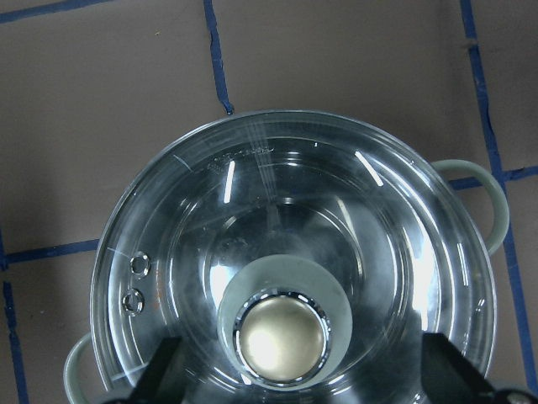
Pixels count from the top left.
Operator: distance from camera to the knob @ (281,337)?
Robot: ~172 millimetres
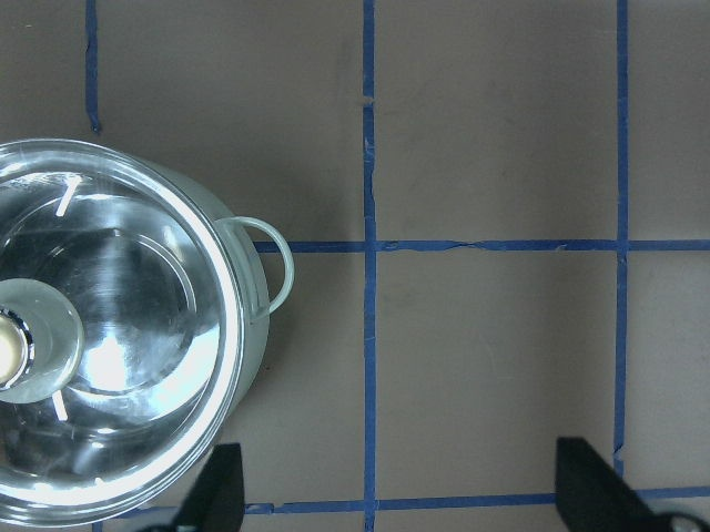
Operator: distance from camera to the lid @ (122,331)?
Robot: ~420 millimetres
